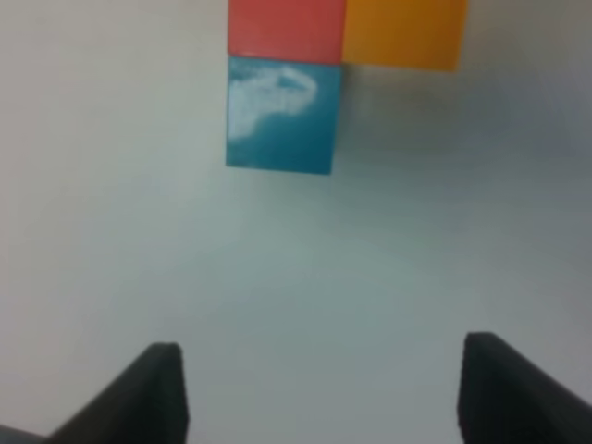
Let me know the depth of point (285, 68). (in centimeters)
About 19.8 cm.
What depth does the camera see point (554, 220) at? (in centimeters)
About 25.3 cm.
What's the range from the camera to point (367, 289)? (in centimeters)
About 27.0 cm.
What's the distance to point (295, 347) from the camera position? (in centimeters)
About 28.3 cm.
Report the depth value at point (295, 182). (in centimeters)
About 25.7 cm.
